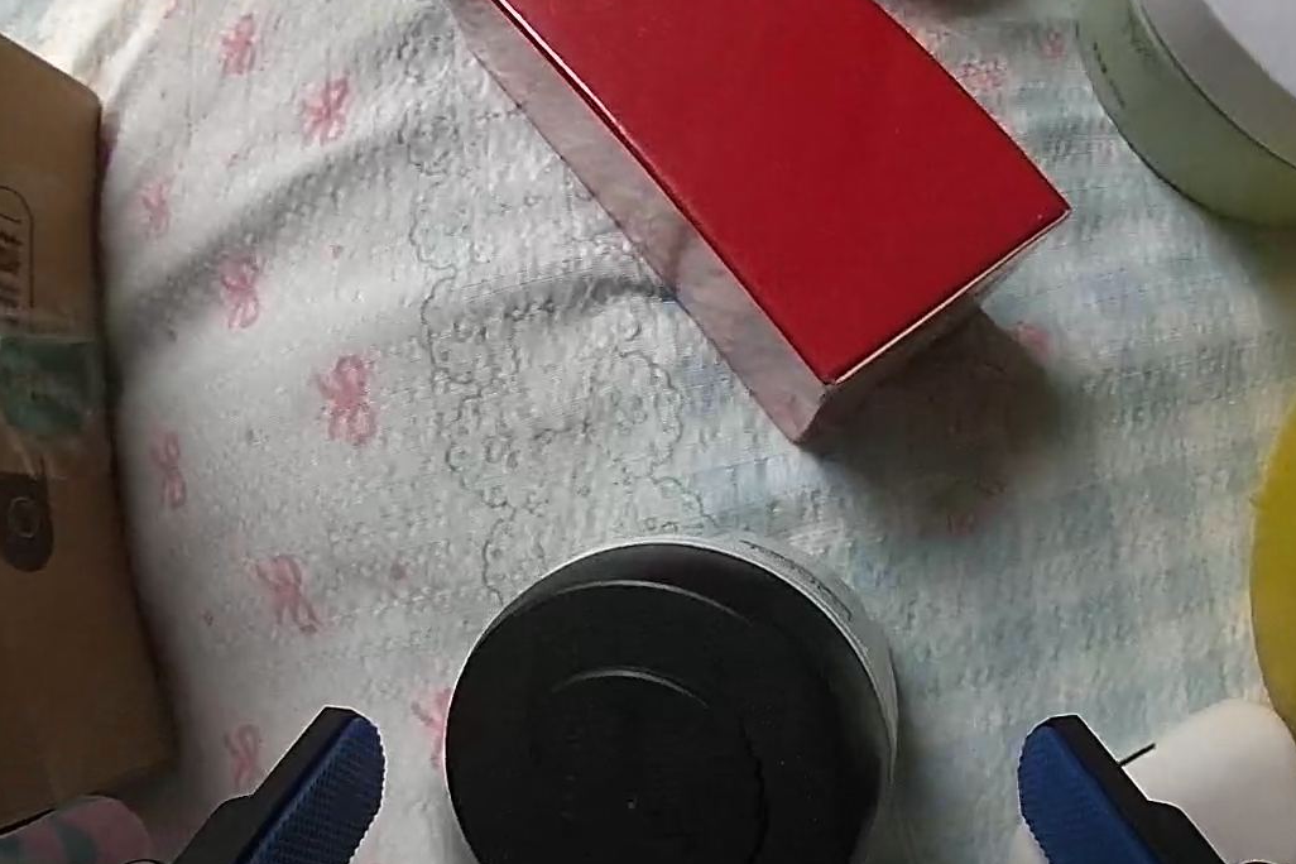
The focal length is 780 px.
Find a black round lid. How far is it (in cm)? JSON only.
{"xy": [665, 733], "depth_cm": 10.0}
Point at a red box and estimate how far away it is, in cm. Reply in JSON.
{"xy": [798, 168], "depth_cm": 8.7}
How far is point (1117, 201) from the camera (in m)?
0.138
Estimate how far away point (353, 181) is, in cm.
15.1
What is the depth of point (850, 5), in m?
0.088
